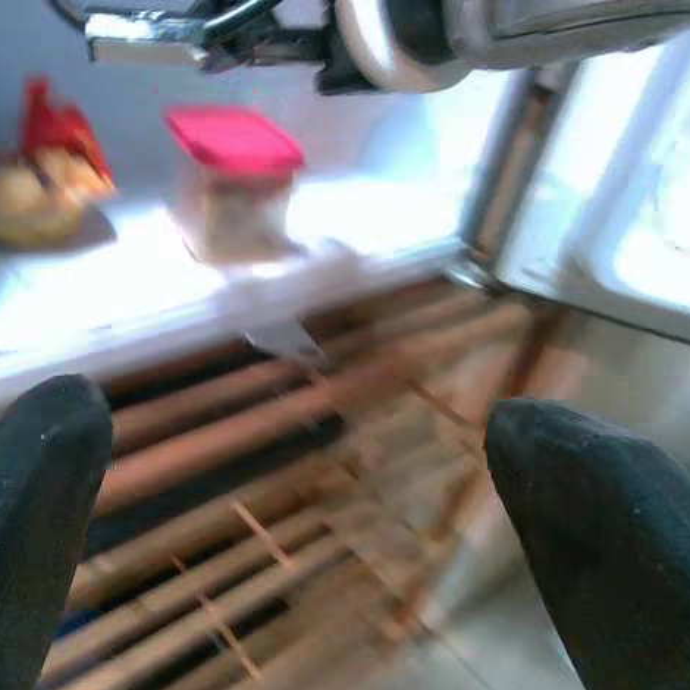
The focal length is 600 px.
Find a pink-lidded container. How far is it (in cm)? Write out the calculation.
Position in the image: (244, 160)
Endpoints: (179, 188), (294, 176)
Span in pixels = √((294 − 179)² + (188 − 176)²) = 116 px
Real span ≈ 7.0 cm
Depth = focal length × real span ÷ span in pixels = 600 × 7.0 ÷ 116 = 36.2 cm
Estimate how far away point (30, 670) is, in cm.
7.2
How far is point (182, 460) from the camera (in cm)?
31.8
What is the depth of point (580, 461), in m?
0.073
